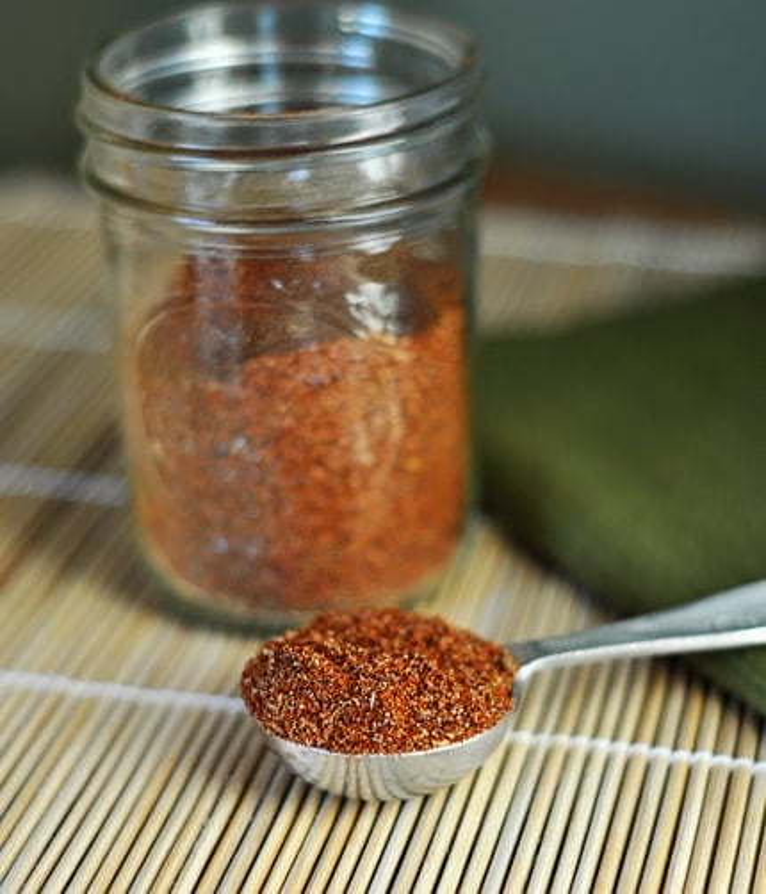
### Please give distance of the heaped spice on spoon at <380, 682> from the red taco seasoning powder at <301, 431>.
A. 10.8 centimetres B. 2.6 centimetres C. 5.3 centimetres D. 21.8 centimetres
C

### How far into the scene is the heaped spice on spoon at <380, 682>, counting from the camera?
A. 20.6 centimetres B. 11.7 centimetres C. 36.3 centimetres
C

### Distance of the red taco seasoning powder at <301, 431> from the lens?
A. 21.2 centimetres B. 72.9 centimetres C. 39.4 centimetres D. 11.5 centimetres
C

### Tell me how wide the red taco seasoning powder at <301, 431> is.
A. 6.4 centimetres B. 13.4 centimetres
A

